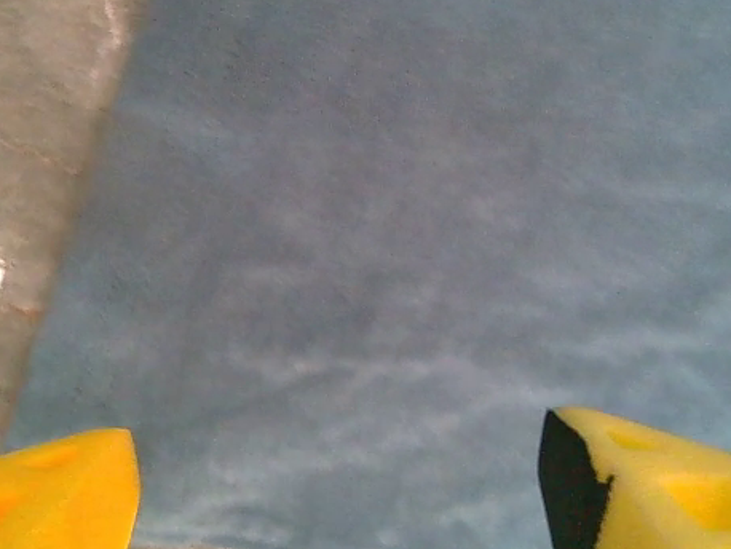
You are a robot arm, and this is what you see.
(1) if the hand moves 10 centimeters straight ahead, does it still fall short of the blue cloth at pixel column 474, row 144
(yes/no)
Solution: No.
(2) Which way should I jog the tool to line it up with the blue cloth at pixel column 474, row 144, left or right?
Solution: Right.
